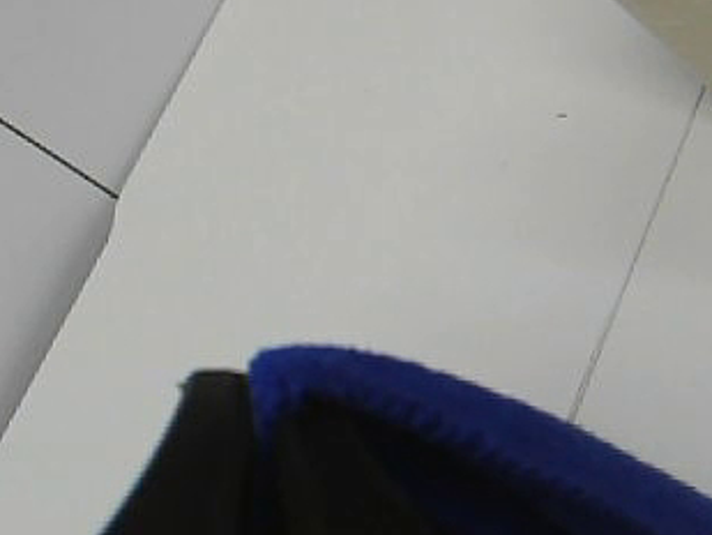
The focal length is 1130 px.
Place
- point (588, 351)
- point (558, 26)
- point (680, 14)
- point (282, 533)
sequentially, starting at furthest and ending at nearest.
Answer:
point (558, 26) > point (588, 351) > point (680, 14) > point (282, 533)

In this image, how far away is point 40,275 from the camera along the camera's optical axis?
1.09 meters

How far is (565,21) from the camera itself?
831 mm

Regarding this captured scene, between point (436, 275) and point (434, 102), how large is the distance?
0.16 m

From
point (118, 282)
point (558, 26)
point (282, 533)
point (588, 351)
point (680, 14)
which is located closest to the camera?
point (282, 533)

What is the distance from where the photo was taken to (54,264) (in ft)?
3.60

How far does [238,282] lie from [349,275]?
0.414 feet

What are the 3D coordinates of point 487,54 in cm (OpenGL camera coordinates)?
(10.0, 16.3, -87.1)

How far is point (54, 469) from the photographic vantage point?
0.99 metres

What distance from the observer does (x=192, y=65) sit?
1162mm

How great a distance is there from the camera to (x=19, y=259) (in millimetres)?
1073

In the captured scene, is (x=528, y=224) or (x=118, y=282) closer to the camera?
(x=528, y=224)

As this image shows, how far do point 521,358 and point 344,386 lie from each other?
618mm

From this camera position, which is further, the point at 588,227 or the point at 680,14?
the point at 588,227

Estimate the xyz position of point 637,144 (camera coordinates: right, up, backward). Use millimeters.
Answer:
(177, 79, -740)

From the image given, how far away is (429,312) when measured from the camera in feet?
2.58

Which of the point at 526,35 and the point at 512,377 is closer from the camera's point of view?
the point at 512,377

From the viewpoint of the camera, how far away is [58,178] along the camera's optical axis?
109.0 centimetres

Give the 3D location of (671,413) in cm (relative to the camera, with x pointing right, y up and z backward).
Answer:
(16.7, -7.6, -64.1)

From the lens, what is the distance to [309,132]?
97.1 cm

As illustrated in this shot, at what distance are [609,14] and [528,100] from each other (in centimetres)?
8.1

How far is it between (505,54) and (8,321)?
537mm

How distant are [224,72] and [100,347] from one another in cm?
29.7
